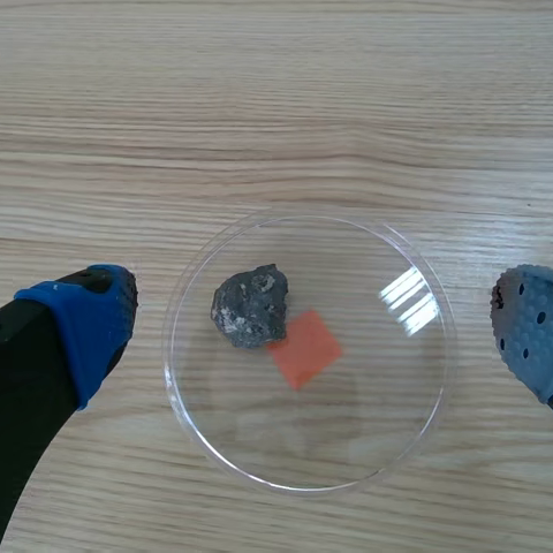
Would you mind estimating how wide the dark grey mineral at x=249, y=305 is? Give it in inches. Answer: About 1.0 inches
